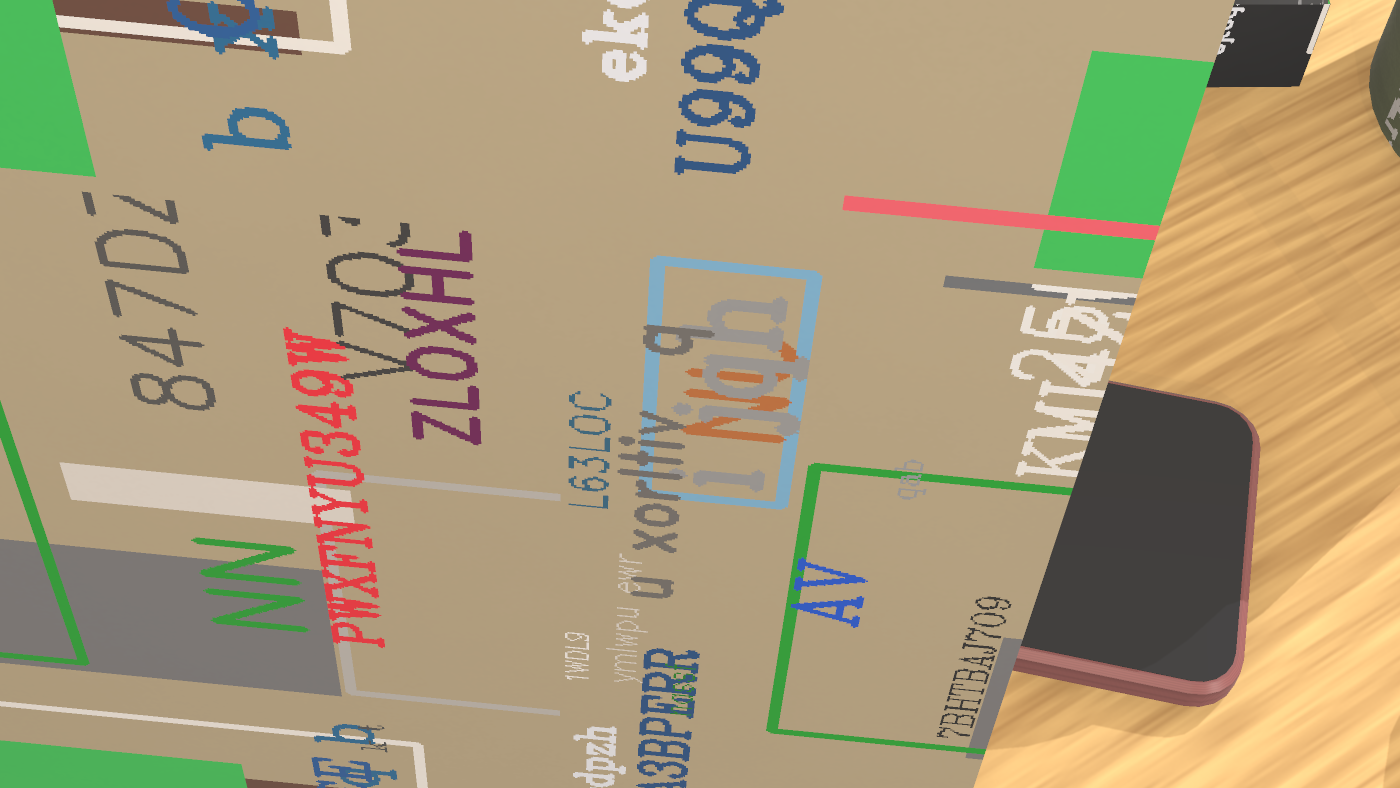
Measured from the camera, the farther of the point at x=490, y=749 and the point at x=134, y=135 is the point at x=490, y=749.
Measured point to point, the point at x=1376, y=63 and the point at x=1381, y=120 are 0.6 in apart.
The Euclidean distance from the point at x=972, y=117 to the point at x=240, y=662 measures 5.5 in.
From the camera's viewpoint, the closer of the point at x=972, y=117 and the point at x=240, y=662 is the point at x=972, y=117.
